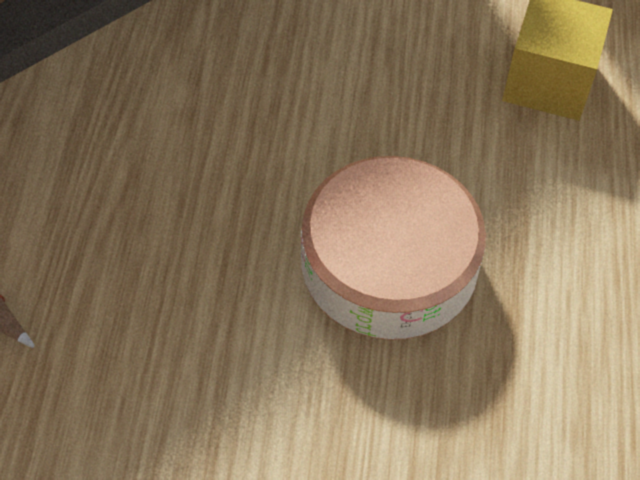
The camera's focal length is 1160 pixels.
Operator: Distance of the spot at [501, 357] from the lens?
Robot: 53.8 cm
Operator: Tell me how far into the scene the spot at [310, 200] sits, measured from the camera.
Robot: 54.3 cm
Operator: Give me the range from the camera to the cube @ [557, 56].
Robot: 58.0 cm
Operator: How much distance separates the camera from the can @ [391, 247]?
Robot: 52.7 cm
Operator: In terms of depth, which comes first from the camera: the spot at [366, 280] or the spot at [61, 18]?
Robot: the spot at [366, 280]
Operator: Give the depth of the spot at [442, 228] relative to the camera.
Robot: 53.3 cm
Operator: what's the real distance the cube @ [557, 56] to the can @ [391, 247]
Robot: 13.8 cm
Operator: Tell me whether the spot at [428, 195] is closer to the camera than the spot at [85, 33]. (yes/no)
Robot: yes
